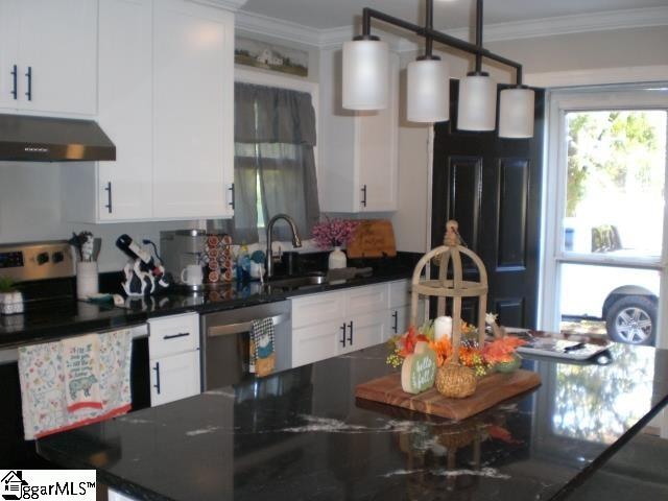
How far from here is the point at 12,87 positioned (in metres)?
3.12

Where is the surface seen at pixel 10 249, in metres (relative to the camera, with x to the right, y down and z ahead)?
(-1.53, 0.00, 3.49)

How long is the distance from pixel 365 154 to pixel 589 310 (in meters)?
1.91

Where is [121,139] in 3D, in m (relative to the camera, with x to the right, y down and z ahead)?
(-1.03, -0.54, 3.57)

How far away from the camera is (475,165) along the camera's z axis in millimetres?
4820

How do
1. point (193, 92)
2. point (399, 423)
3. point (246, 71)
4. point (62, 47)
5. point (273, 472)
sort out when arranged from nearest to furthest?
point (273, 472) → point (399, 423) → point (62, 47) → point (193, 92) → point (246, 71)

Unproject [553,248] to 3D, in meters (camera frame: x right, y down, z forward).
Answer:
(1.54, -0.01, 5.16)

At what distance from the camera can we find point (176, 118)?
3830mm

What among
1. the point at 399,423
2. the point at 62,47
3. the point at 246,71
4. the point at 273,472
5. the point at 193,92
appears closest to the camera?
the point at 273,472

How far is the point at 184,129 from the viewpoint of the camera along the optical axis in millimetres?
3869

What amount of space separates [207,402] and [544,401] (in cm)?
100

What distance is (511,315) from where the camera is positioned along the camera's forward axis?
16.3 ft

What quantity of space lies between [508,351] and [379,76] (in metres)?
0.92

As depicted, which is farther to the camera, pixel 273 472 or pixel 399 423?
pixel 399 423

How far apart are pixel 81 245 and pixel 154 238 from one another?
572 millimetres

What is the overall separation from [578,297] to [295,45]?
2.63 m

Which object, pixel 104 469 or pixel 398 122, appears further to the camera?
pixel 398 122

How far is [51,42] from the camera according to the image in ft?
10.7

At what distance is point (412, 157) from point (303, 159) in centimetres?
83

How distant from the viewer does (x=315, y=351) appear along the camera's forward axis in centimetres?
438

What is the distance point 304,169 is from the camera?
512 centimetres

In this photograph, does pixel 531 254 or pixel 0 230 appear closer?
pixel 0 230

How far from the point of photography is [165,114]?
3.77 m
